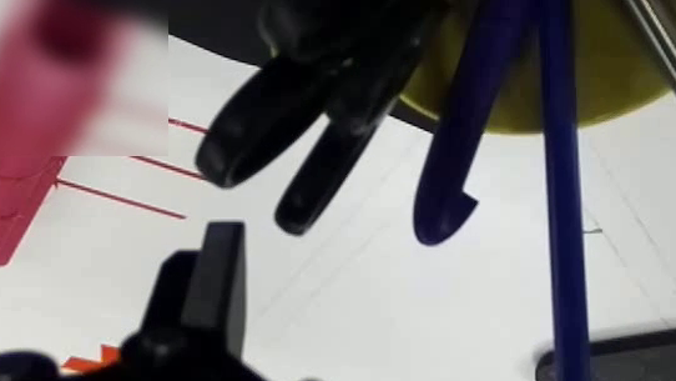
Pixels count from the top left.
Prompt: Estimate how far from the lens the dark blue pen near (458,149) is. Answer in centimetres. Leave out the unit.
Response: 18.3

Prompt: Quick sanity check: the spot at (598,260) more than 90 centimeters out from the camera? Write 1 for yes and 0 for no.
Response: 0

Prompt: Please verify whether the lens is less than 20 centimeters from the spot at (614,184). Write 1 for yes and 0 for no.
Response: 0

